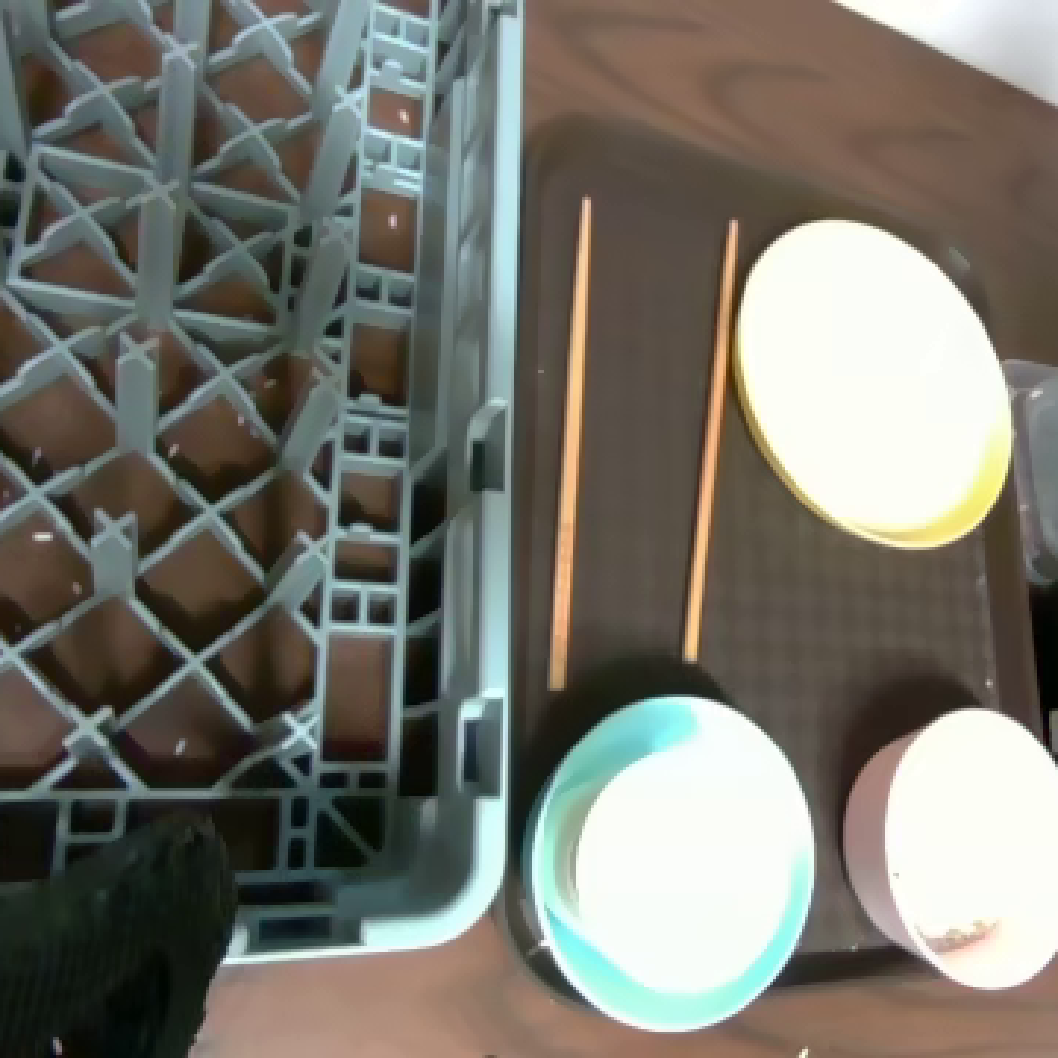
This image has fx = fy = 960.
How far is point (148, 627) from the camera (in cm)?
32.3
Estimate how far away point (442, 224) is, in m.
0.384
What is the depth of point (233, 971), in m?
0.324
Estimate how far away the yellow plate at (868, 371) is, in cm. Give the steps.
Physical size ≈ 18.5 cm
Edges: (793, 230), (948, 540)
Size in the image = sqrt((948 - 793)^2 + (540 - 230)^2) = 347 px
Distance from the camera = focal length * physical size / size in the image = 960 * 18.5 / 347 = 51.2 cm
